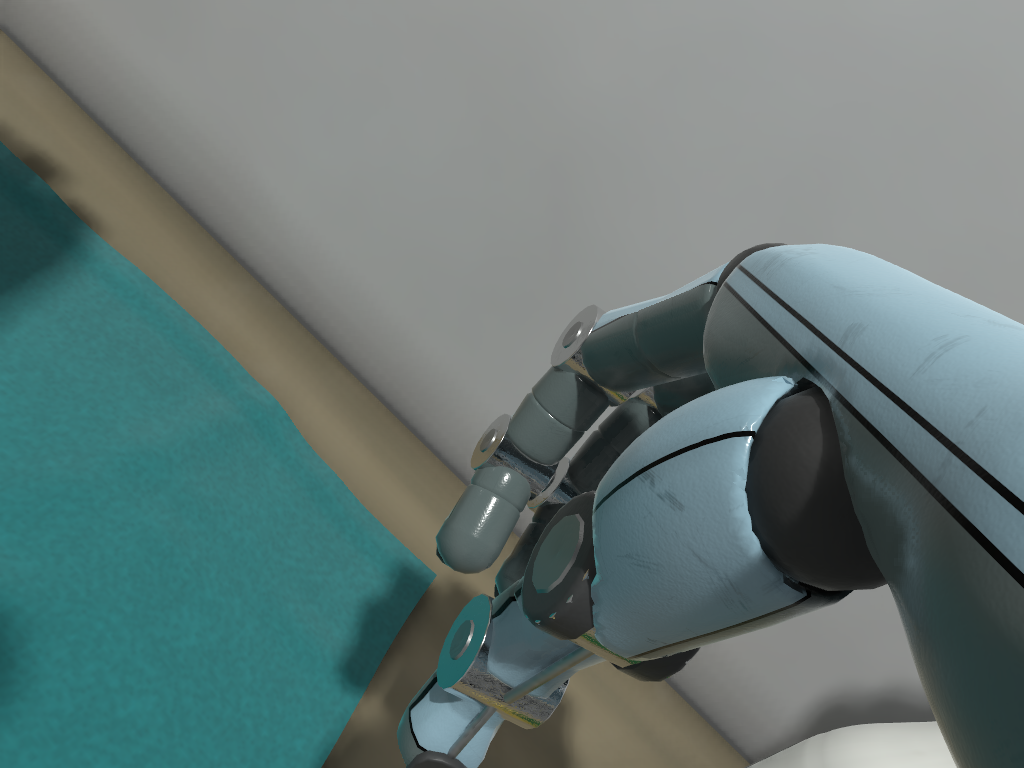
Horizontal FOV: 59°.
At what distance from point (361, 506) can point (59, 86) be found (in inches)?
9.73

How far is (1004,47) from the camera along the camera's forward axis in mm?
301

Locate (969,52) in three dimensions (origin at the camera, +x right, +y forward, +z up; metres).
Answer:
(0.154, 0.305, 0.111)

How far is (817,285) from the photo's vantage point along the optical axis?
0.400 feet

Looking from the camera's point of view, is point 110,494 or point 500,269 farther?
point 500,269

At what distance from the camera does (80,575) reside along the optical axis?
283mm

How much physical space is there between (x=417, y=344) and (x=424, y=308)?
0.062ft

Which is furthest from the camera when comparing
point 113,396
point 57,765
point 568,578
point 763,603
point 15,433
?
point 113,396

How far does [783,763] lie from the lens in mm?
321

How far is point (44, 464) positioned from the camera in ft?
0.975

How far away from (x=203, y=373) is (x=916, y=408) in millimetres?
324

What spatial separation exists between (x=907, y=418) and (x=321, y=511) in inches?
11.90

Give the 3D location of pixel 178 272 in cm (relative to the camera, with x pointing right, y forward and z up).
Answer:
(-14.7, 39.9, 4.9)

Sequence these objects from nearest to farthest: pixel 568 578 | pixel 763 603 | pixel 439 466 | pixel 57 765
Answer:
pixel 763 603
pixel 568 578
pixel 57 765
pixel 439 466

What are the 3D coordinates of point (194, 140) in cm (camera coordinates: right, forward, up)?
(-14.5, 41.5, 11.1)

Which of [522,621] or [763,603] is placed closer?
[763,603]

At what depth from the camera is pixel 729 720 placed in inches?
17.88

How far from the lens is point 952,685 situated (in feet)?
0.232

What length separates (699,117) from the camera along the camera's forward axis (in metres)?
0.341

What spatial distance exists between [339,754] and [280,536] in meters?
0.082

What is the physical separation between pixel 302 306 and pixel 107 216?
0.092 m

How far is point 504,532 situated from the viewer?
21.0 centimetres

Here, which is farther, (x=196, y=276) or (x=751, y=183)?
(x=196, y=276)
